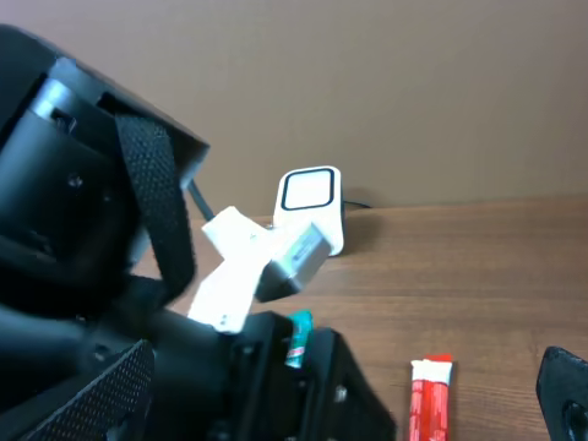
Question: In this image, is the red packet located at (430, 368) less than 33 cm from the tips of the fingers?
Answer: Yep.

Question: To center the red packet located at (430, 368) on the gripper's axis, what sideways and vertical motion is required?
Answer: Right by 6.5 cm and down by 16.6 cm.

